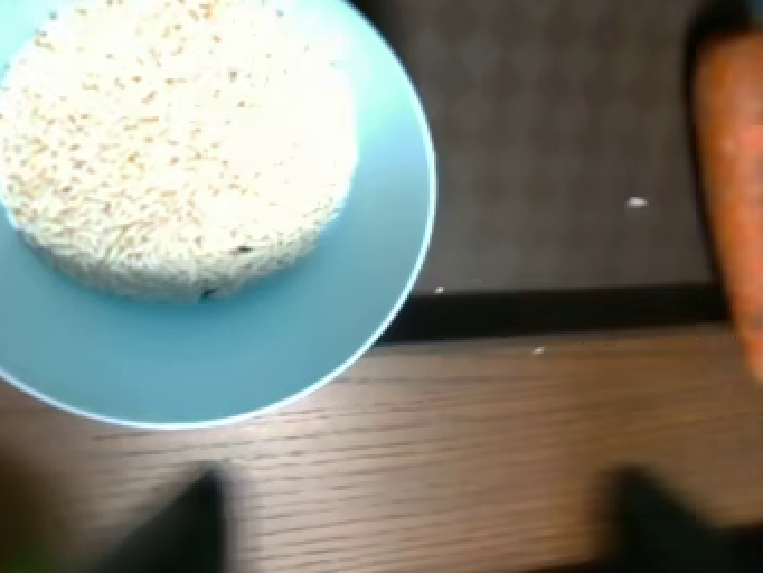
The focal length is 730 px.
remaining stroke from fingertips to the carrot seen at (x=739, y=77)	0.156m
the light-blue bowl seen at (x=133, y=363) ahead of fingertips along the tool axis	0.089m
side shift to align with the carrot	0.102m to the right
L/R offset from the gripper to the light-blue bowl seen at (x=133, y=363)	0.075m to the left
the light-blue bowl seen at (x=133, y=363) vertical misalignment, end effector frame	0.042m down
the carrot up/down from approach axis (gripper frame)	0.019m up
